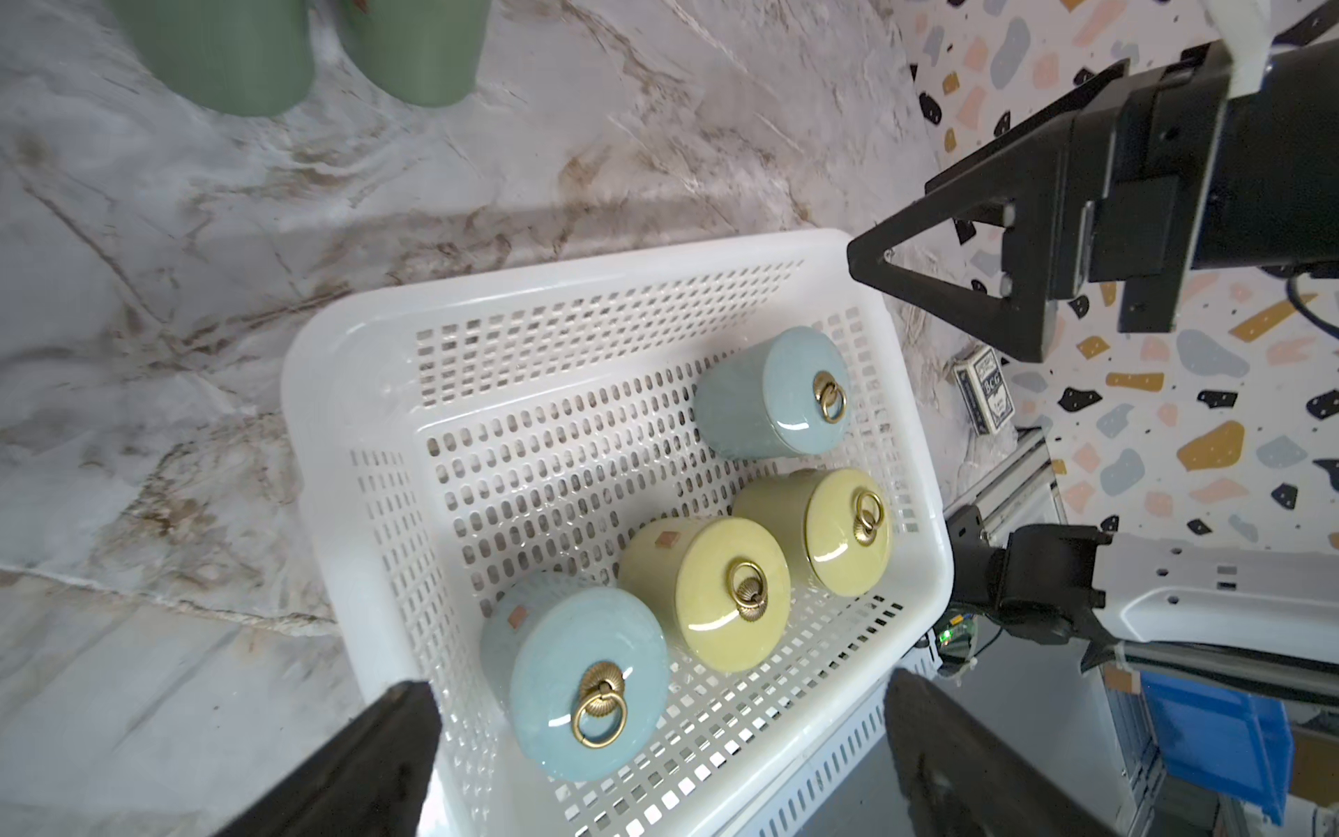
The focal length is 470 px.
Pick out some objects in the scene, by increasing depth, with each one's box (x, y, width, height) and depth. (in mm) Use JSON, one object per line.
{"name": "light blue canister", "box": [481, 572, 189, 209], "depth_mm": 210}
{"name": "green canister", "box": [108, 0, 206, 116], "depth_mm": 219}
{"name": "yellow canister", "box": [619, 518, 172, 155], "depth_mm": 254}
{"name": "green canister", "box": [338, 0, 152, 107], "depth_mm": 258}
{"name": "white plastic basket", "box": [282, 230, 670, 607], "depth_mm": 280}
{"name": "light blue canister", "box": [694, 326, 155, 134], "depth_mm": 292}
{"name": "yellow canister", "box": [733, 468, 158, 128], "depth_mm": 300}

